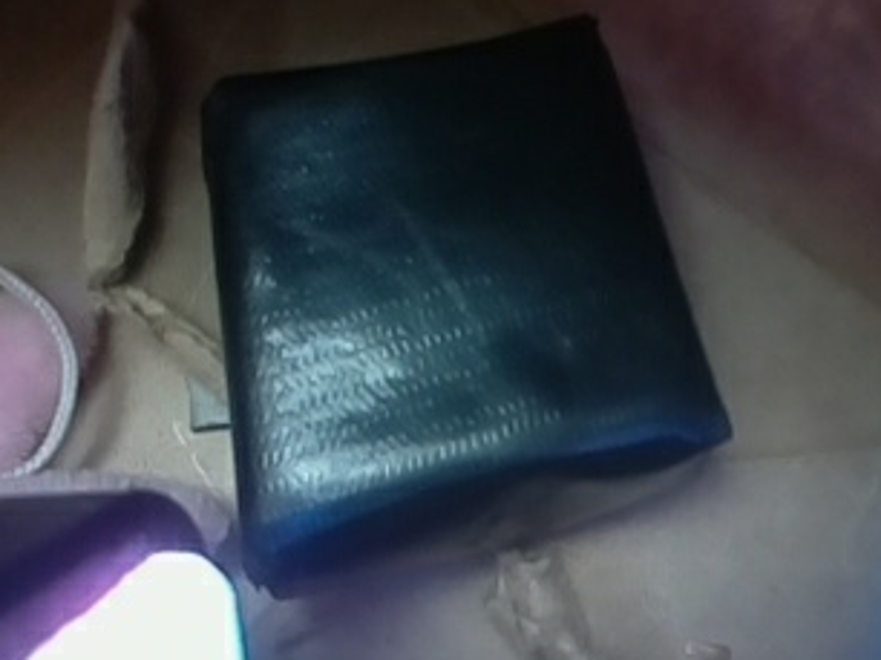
1. Give the pixel coordinates of the black box.
[450, 281]
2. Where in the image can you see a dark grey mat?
I'd need a view that shows the dark grey mat, and this one doesn't.
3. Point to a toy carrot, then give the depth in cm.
I can't tell, because I don't see any toy carrot.
